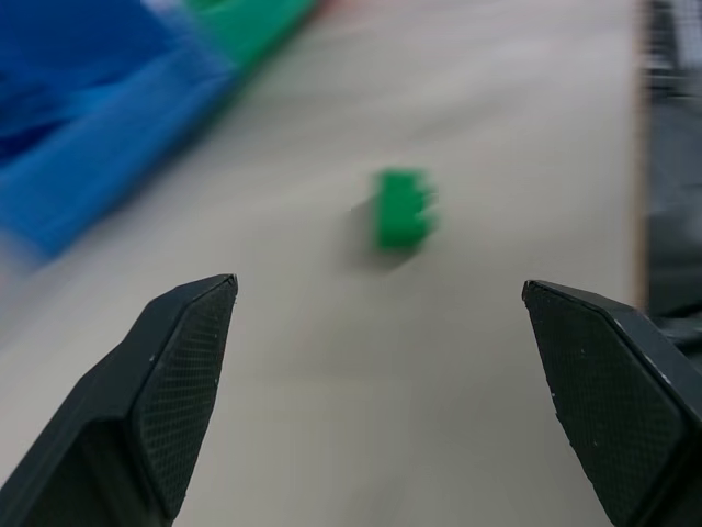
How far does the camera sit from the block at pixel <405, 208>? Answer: It's about 17.1 cm away.
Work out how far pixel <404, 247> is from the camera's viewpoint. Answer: Approximately 17.8 cm.
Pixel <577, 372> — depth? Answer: Depth: 7.8 cm.
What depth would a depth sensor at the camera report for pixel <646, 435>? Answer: Pixel <646, 435> sits about 6.1 cm away.
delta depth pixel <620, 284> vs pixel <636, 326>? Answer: 9.3 cm more distance.
